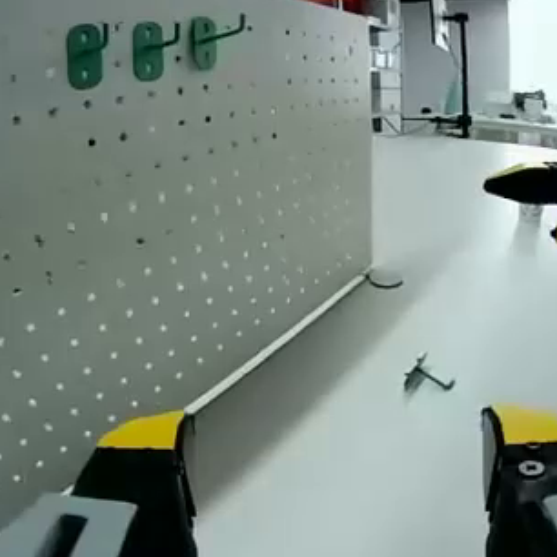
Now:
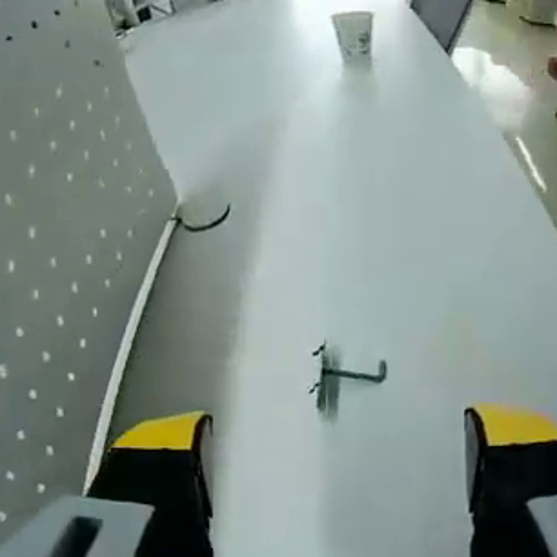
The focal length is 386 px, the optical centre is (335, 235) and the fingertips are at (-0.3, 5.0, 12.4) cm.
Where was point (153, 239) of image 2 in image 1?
[344, 280]
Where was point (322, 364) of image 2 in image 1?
[417, 364]
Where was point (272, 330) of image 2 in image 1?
[397, 348]
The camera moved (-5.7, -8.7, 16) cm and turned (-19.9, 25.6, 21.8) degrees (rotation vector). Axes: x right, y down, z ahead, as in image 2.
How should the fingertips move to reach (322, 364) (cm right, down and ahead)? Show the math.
Same point in image 1: (417, 364)
Lens distortion: small
With the camera's turn undone = (417, 364) rotated by (19.9, -25.6, -21.8) degrees = (259, 221)
Disparity in y = 221 - 364 = -143 px
Pixels from centre = 221 - 235 = -14 px
Depth = (focal length × move down - pixels from centre × move ahead) / disparity = (386 × (-8.7) - (-14) × 16) / (-143) = (-3358.2 - (-224)) / (-143) = -3134.2 / (-143) = 21.9 cm
Right of the camera ≈ -0.7 cm
Down from the camera ≈ 7.6 cm
Offset = (right, down, depth) - fingertips = (-0.7, 7.6, 21.9) - (-0.3, 5.0, 12.4) = (-0.4, 2.6, 9.5) cm
Between the fingers? no
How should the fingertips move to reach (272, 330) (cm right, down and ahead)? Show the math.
Same point in image 1: (397, 348)
Lens distortion: small
With the camera's turn undone = (397, 348) rotated by (19.9, -25.6, -21.8) degrees = (236, 215)
Disparity in y = 215 - 330 = -115 px
Pixels from centre = 215 - 235 = -20 px
Depth = (focal length × move down - pixels from centre × move ahead) / disparity = (386 × (-8.7) - (-20) × 16) / (-115) = (-3358.2 - (-320)) / (-115) = -3038.2 / (-115) = 26.4 cm
Right of the camera ≈ -4.4 cm
Down from the camera ≈ 6.7 cm
Offset = (right, down, depth) - fingertips = (-4.4, 6.7, 26.4) - (-0.3, 5.0, 12.4) = (-4.1, 1.7, 14.0) cm
Between the fingers? no
